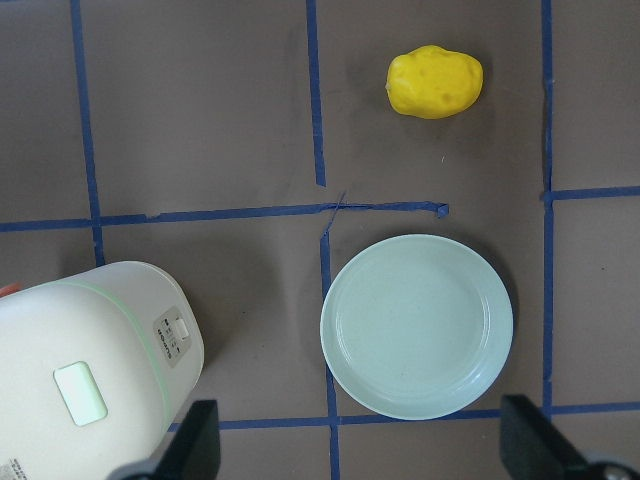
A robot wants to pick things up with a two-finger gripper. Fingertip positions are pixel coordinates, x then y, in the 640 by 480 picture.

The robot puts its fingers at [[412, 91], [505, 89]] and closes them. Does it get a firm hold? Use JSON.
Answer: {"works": false, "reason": "finger_hits_object"}

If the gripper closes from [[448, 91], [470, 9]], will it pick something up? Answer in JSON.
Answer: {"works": false, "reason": "finger_hits_object"}

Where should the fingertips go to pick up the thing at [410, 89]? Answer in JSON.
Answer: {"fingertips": [[420, 128], [442, 41]]}

